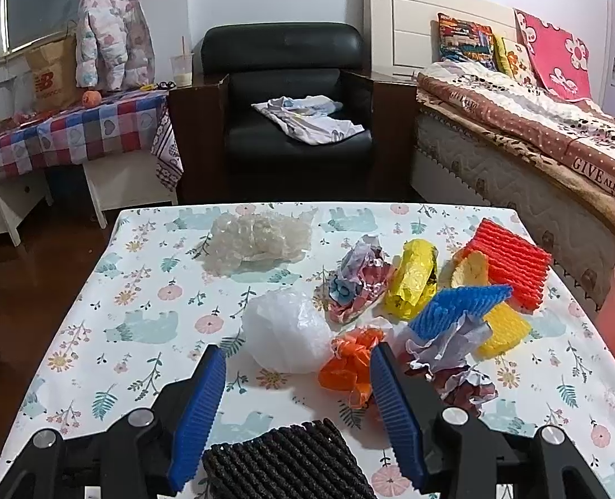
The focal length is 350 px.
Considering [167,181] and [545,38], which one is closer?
[167,181]

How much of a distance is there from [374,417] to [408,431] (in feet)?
0.472

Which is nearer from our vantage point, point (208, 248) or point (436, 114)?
point (208, 248)

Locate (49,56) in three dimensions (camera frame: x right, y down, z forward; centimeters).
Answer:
(-113.8, -88.4, 103.0)

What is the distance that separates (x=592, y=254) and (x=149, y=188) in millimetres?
1457

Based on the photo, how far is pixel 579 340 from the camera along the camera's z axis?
0.238m

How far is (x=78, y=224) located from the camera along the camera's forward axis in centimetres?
138.7

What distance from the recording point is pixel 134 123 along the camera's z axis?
1.090 metres

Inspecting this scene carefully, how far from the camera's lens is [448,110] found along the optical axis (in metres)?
1.083

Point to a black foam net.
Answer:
[297,490]

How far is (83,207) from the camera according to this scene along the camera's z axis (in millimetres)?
1514

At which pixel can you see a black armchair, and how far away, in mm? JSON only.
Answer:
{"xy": [284, 50], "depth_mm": 1475}

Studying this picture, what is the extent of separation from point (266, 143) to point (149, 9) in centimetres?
105.0

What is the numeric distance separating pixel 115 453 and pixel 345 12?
203.7 centimetres

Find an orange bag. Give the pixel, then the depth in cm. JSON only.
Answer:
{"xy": [350, 367], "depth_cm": 20.1}

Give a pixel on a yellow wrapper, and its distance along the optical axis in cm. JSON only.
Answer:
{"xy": [412, 277], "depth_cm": 28.6}

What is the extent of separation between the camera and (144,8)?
4.157 ft

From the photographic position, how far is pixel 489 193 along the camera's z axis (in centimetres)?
91.2

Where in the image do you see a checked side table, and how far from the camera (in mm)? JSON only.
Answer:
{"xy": [62, 137], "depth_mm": 1027}

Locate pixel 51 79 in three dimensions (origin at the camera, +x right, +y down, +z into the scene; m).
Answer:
(-1.137, -0.786, 1.091)

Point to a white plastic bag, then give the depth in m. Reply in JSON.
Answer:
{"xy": [286, 330], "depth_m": 0.211}

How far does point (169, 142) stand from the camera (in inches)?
43.99

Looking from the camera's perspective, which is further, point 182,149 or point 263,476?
point 182,149
